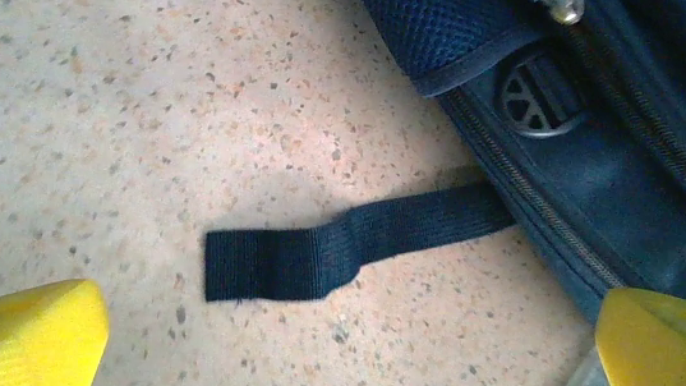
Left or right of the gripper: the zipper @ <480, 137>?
right
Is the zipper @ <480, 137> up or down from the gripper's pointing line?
down
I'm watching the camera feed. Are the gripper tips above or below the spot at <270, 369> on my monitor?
above
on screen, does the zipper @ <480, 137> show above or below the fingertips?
above
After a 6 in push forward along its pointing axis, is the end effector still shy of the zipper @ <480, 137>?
nope
